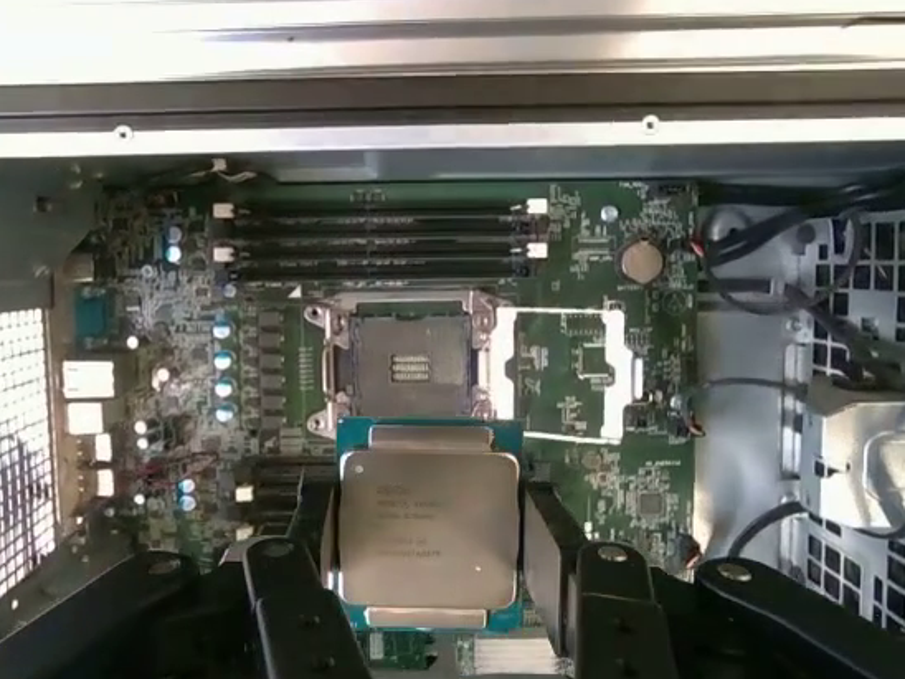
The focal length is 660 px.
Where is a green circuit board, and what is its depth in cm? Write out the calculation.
Pixel: (565, 255)
Opposite edges: (135, 370), (693, 376)
Span in pixels = √((693 − 135)² + (376 − 370)²) = 558 px
Physical span ≈ 27.8 cm
Distance from the camera = focal length × physical span / span in pixels = 660 × 27.8 / 558 = 32.9 cm
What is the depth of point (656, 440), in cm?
32.8
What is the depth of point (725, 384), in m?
0.341
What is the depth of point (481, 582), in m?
0.156
